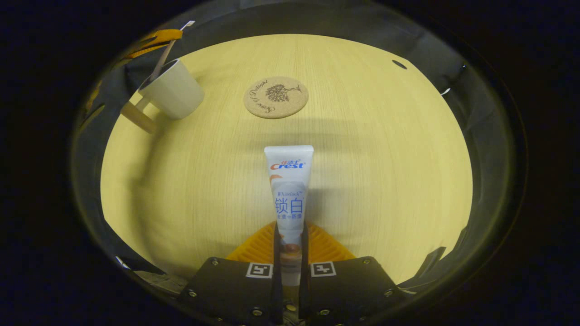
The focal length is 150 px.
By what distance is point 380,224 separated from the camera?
0.449ft

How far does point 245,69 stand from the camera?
0.18 m

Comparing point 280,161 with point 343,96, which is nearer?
point 280,161

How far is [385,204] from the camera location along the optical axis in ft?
0.46

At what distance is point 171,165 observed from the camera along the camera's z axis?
0.15 metres

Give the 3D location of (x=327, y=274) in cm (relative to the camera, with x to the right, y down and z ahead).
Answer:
(2.0, 6.7, 5.7)

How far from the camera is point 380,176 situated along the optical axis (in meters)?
0.15

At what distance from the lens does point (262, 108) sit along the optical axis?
6.38 inches

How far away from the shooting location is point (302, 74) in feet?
0.59

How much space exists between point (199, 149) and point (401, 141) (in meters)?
0.27

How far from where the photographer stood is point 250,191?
14.5 centimetres

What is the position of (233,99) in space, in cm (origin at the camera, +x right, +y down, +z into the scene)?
(-7.9, -10.4, 16.9)

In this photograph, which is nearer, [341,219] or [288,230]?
[288,230]

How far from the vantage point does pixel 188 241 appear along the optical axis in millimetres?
130

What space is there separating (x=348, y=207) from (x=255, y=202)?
0.10 meters

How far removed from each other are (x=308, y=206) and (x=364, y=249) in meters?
0.10

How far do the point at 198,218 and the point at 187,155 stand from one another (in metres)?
0.09

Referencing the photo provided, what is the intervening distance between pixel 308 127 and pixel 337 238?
0.475ft

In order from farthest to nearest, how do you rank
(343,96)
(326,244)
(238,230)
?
(343,96) > (238,230) > (326,244)

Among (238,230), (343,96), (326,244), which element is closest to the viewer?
(326,244)

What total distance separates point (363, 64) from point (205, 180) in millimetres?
349

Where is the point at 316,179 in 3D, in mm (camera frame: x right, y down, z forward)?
(26, 15, 148)

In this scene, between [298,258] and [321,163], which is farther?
[321,163]
